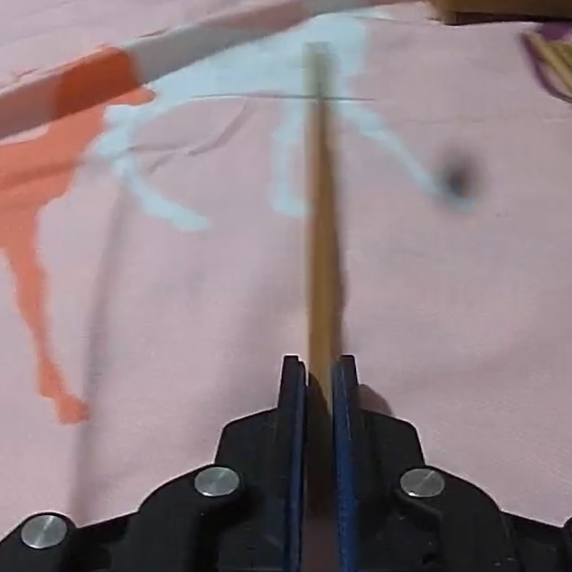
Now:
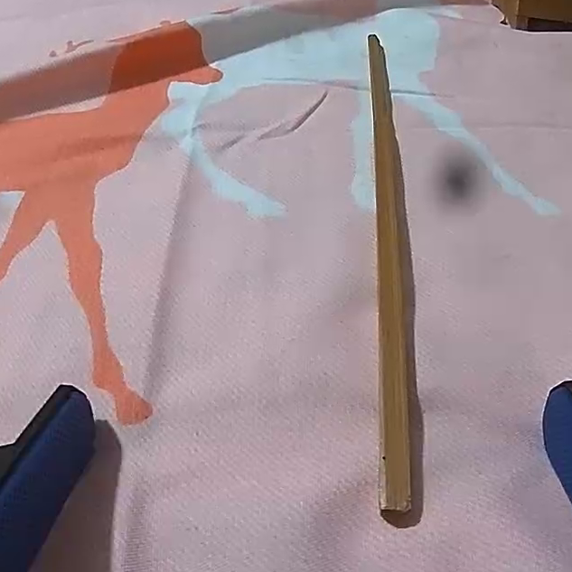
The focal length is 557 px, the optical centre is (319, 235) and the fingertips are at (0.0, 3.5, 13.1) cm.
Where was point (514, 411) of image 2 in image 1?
[435, 400]
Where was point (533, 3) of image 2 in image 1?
out of view
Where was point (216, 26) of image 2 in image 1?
[147, 48]
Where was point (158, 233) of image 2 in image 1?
[95, 253]
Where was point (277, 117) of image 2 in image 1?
[205, 133]
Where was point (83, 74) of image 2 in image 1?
[26, 104]
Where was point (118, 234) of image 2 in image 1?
[60, 256]
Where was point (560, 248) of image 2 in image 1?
[485, 241]
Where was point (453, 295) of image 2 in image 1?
[378, 293]
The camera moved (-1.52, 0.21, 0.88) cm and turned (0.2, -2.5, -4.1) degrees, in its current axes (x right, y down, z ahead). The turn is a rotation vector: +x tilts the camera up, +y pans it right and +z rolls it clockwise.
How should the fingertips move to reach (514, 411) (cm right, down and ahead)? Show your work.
Same point in image 1: (435, 400)
Lens distortion: too large to triangulate
Depth by eye ~ 11.3 cm
Right of the camera ~ 4.3 cm
Down from the camera ~ 3.9 cm
Offset = (right, down, depth) - fingertips = (4.3, 3.9, 11.3) - (0.0, 3.5, 13.1) = (4.3, 0.4, -1.8) cm
Is that point where the fingertips would close? maybe
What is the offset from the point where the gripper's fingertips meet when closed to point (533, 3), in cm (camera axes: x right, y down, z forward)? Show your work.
Same point in image 1: out of view, so can't triangulate
Depth by eye ~ 24.9 cm
Right of the camera ~ 10.8 cm
Down from the camera ~ -11.7 cm
Offset = (right, down, depth) - fingertips = (10.8, -11.7, 24.9) - (0.0, 3.5, 13.1) = (10.8, -15.2, 11.8) cm
Is that point where the fingertips would close? no
